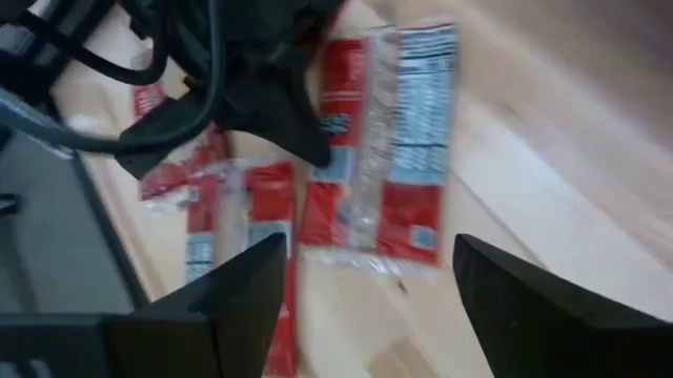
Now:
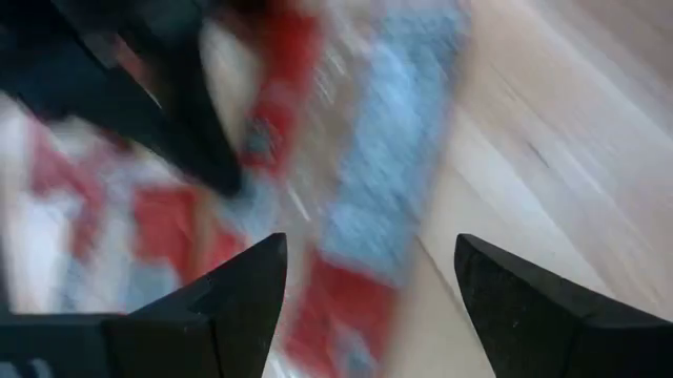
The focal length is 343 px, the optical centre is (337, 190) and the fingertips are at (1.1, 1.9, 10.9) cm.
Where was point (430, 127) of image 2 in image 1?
[445, 104]
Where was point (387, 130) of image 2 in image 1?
[420, 110]
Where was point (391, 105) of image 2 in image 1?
[418, 94]
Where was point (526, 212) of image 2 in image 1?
[521, 152]
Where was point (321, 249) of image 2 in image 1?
[389, 182]
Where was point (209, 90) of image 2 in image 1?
[310, 102]
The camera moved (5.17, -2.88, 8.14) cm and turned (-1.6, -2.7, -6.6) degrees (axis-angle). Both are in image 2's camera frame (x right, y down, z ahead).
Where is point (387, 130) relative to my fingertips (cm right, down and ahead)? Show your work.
Match in image 1: (420, 110)
Lens distortion: small
With the camera's turn undone = (420, 110) rotated by (1.6, 2.7, 6.6) degrees = (447, 110)
Shift in x = 447 − 387 = 60 px
Pixels from centre = 447 − 337 = 110 px
Depth = (focal length × move right − pixels from centre × move ahead) ÷ shift = (343 × 5.17 − 110 × 8.14) ÷ 60 = (1773.31 − 895.4) ÷ 60 = 877.91 ÷ 60 = 14.6 cm
Right of the camera = (x − centre x) × depth ÷ focal length = (387 − 337) × 14.6 ÷ 343 = 2.1 cm
Down from the camera = (y − centre y) × depth ÷ focal length = (130 − 190) × 14.6 ÷ 343 = -2.6 cm
Offset = (right, down, depth) − fingertips = (2.1, -2.6, 14.6) − (1.1, 1.9, 10.9) = (1.0, -4.5, 3.7) cm
Between the fingers? no
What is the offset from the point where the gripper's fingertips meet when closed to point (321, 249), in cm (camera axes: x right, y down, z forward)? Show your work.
Match in image 1: (389, 182)
Lens distortion: small
With the camera's turn undone = (389, 182) rotated by (1.6, 2.7, 6.6) degrees = (407, 179)
Shift in x = 407 − 321 = 86 px
Pixels from centre = 407 − 337 = 70 px
Depth = (focal length × move right − pixels from centre × move ahead) ÷ shift = (343 × 5.17 − 70 × 8.14) ÷ 86 = (1773.31 − 569.8) ÷ 86 = 1203.51 ÷ 86 = 14.0 cm
Right of the camera = (x − centre x) × depth ÷ focal length = (321 − 337) × 14.0 ÷ 343 = -0.7 cm
Down from the camera = (y − centre y) × depth ÷ focal length = (249 − 190) × 14.0 ÷ 343 = 2.4 cm
Offset = (right, down, depth) − fingertips = (-0.7, 2.4, 14.0) − (1.1, 1.9, 10.9) = (-1.8, 0.5, 3.1) cm
Between the fingers? no
